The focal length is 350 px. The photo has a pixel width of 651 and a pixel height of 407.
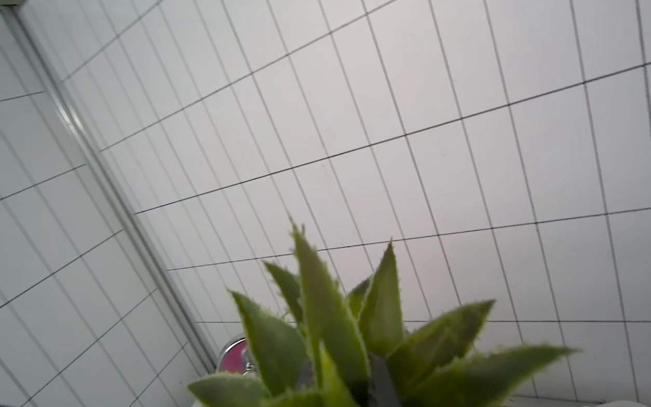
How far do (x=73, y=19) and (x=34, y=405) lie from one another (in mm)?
706

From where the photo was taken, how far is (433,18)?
0.404 m

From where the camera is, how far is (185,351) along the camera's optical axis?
1000 mm

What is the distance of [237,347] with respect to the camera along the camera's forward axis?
0.846m

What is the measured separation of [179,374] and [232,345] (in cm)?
25.1

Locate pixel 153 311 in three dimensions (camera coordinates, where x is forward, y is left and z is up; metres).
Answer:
(0.942, 0.441, -0.255)

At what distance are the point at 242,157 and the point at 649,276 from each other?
2.038 feet

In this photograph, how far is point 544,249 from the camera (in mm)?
457

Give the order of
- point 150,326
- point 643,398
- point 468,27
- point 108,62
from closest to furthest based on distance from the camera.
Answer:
1. point 468,27
2. point 643,398
3. point 108,62
4. point 150,326

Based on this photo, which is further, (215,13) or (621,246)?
(215,13)

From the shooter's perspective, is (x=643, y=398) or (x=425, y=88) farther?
(x=643, y=398)

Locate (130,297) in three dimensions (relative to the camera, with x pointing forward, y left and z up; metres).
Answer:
(0.900, 0.477, -0.212)

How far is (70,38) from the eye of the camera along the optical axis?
0.728m

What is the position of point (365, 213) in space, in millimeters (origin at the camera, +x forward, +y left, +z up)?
(578, -68, -14)

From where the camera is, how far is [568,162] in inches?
15.72

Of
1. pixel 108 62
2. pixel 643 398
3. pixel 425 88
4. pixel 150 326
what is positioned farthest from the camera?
pixel 150 326

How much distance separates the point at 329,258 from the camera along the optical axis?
0.659m

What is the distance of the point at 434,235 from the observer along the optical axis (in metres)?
0.534

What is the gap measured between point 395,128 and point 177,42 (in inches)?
16.18

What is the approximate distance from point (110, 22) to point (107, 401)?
0.752 m

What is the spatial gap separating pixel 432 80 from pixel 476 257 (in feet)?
0.830

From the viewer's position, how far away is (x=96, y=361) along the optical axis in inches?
32.39

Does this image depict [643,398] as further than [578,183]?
Yes
